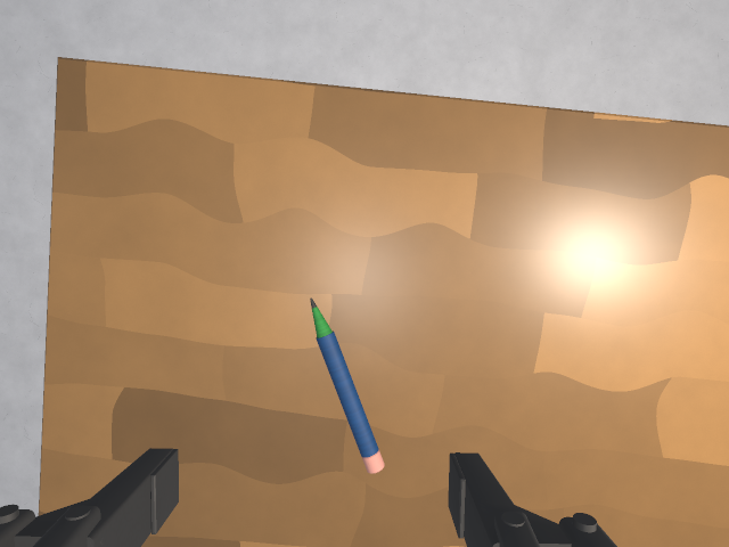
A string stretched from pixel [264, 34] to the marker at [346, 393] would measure 37.6 in.
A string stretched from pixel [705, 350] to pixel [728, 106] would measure 38.8 in.
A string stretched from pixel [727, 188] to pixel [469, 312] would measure 8.4 in.
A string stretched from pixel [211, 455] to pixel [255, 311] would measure 4.8 in.
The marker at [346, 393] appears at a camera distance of 13.8 in.
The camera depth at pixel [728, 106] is 41.2 in.
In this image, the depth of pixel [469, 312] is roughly 14.1 in.
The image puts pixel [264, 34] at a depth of 40.9 in.
